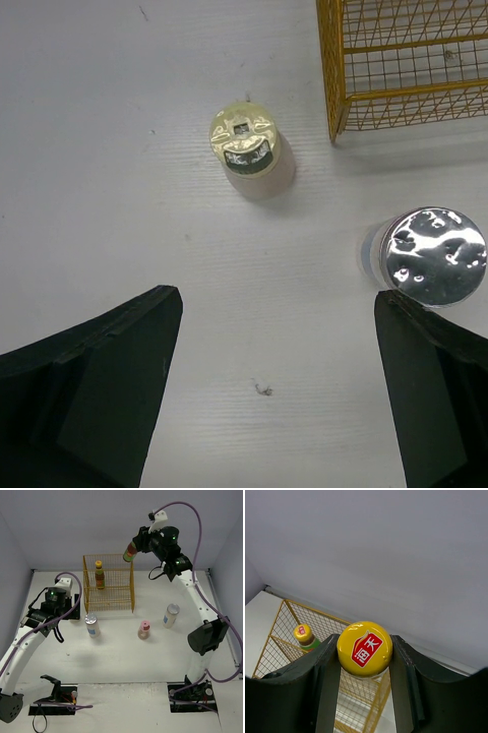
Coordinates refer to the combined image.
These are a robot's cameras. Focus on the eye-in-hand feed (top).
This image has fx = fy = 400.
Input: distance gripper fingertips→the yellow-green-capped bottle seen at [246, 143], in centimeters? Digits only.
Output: 15.1
